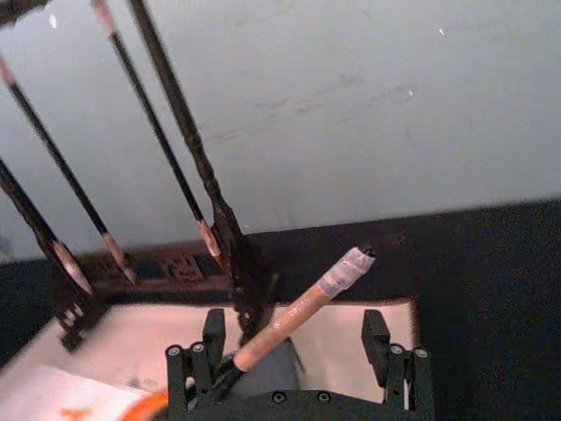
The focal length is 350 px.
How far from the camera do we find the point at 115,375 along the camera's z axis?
14.45 inches

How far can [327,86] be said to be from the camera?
393 mm

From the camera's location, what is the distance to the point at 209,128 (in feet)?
1.525

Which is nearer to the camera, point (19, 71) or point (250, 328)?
point (250, 328)

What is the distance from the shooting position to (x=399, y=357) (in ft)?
0.444

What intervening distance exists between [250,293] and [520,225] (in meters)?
0.290

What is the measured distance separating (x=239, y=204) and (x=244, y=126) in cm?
12.4

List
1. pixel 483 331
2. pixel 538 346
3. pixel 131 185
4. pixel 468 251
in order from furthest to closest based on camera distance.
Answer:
pixel 131 185 > pixel 468 251 > pixel 483 331 > pixel 538 346

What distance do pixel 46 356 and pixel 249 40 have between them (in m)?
0.461

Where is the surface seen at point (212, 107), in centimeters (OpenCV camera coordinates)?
(-8.6, -13.4, 44.7)

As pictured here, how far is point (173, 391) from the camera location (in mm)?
120

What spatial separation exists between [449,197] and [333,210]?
14.6 centimetres

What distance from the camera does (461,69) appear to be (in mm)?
347

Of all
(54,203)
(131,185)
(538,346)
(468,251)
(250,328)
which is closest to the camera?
(538,346)

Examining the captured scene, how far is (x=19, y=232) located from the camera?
0.732m

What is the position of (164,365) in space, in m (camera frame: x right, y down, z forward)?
(-0.119, 0.161, 0.358)

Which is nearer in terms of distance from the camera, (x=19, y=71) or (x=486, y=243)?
(x=486, y=243)

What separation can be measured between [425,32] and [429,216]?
208mm

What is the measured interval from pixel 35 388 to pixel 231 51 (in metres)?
0.448

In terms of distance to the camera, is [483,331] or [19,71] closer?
[483,331]

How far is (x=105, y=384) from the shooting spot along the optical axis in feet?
1.172

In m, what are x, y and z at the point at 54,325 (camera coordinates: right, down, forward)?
(-0.319, 0.164, 0.488)

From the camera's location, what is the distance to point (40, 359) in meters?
0.433
